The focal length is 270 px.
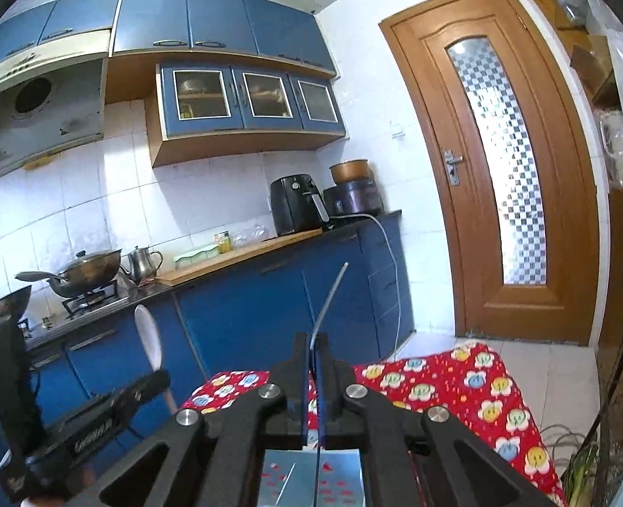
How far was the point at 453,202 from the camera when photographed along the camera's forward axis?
1.216m

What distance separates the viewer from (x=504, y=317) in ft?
3.644

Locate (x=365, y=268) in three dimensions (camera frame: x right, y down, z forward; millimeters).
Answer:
(259, 72, 1257)

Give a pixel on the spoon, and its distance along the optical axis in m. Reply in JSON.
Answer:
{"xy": [148, 335], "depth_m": 0.186}

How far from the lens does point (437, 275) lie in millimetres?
1398

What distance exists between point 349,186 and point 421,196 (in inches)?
15.69

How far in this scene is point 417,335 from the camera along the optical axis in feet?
5.064

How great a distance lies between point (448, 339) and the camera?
4.546 ft

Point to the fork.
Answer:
(330, 296)

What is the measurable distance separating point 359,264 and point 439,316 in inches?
26.43

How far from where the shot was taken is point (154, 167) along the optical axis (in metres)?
1.082

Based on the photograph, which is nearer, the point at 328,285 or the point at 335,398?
the point at 335,398

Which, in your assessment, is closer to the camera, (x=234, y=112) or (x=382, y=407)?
(x=382, y=407)

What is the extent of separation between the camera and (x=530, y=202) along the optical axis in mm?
922

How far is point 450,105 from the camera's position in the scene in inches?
41.87

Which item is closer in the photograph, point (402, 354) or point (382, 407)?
point (382, 407)

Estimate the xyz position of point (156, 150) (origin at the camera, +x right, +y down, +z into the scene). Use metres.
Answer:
(-0.665, -0.458, 0.949)

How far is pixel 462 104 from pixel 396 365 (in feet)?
4.168

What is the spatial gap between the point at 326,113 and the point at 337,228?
2.664 ft
